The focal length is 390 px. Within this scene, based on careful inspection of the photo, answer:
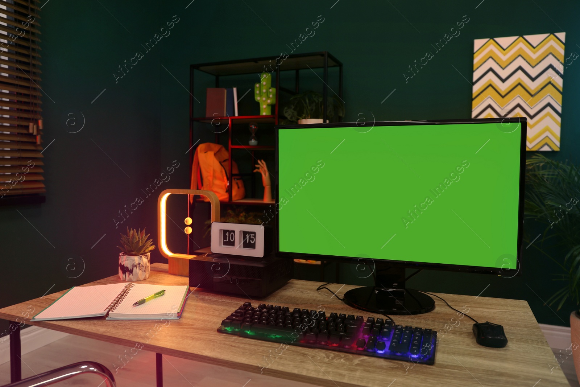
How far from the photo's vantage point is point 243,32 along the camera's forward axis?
333cm

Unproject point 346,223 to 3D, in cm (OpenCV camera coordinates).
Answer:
(17, 9, 116)

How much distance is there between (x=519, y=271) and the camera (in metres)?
1.01

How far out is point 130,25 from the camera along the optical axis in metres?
3.17

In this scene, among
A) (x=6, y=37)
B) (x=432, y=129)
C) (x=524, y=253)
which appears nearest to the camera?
(x=432, y=129)

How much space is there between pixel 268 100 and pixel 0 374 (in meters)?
2.31

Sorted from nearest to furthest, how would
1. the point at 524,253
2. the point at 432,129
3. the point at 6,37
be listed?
the point at 432,129 < the point at 6,37 < the point at 524,253

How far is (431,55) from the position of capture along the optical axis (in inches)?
110

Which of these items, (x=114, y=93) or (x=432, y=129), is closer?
(x=432, y=129)

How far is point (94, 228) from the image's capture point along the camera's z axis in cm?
283

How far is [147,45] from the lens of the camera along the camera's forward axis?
11.2 ft

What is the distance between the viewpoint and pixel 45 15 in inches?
96.2

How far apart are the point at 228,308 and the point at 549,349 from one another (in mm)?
772

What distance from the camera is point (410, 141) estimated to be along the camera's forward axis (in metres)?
1.08

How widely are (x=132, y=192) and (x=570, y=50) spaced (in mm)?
3292

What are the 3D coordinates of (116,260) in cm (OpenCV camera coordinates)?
(-132, 51, 299)

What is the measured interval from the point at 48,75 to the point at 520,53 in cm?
306

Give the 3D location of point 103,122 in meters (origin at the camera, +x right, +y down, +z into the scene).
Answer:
(-1.39, -0.53, 2.92)

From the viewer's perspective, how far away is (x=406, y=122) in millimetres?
1086

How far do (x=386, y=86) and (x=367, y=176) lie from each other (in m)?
1.99

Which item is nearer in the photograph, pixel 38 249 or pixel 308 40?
pixel 38 249

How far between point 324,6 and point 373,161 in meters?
2.35
